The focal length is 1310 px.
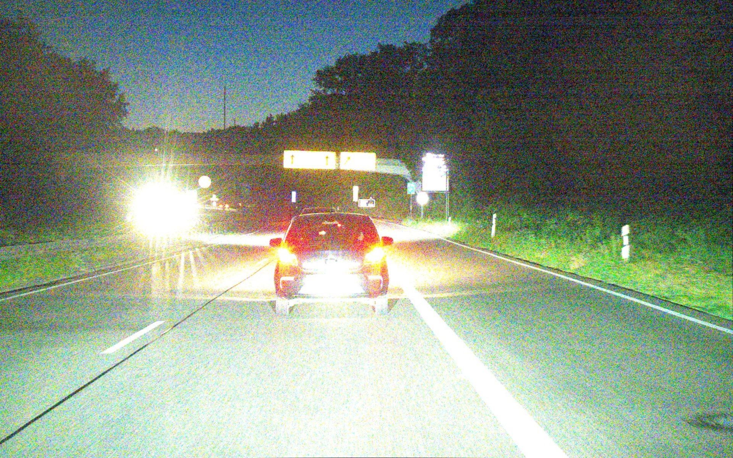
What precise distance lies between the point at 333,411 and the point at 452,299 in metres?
11.9

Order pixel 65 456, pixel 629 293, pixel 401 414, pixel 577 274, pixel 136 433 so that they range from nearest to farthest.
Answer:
pixel 65 456, pixel 136 433, pixel 401 414, pixel 629 293, pixel 577 274

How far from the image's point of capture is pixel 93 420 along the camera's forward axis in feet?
31.1

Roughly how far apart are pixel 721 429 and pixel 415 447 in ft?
7.37

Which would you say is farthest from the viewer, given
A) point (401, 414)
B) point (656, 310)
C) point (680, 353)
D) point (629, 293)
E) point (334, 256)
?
point (629, 293)

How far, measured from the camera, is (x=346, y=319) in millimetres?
18098

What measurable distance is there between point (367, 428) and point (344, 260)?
8.21m

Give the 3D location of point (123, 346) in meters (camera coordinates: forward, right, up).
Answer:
(14.73, -2.71, -1.37)

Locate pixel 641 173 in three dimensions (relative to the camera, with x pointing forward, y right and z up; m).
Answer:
(37.52, 7.95, 1.45)

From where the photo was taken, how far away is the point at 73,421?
373 inches

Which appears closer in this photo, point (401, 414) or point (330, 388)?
point (401, 414)

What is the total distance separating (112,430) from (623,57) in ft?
106

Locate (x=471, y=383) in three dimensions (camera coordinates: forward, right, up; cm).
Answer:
(1145, 94, -139)

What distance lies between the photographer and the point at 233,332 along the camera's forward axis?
16.5 meters

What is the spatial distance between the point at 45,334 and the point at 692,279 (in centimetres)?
1149

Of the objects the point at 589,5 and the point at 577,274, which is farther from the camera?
the point at 589,5

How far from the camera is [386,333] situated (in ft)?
53.2

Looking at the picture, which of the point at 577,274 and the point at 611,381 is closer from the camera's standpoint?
the point at 611,381

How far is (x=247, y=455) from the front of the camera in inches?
320

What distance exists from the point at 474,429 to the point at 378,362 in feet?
13.5

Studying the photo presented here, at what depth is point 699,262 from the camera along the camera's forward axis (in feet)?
78.3

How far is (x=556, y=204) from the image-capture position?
54538 mm

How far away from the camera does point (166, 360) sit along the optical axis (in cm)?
1331
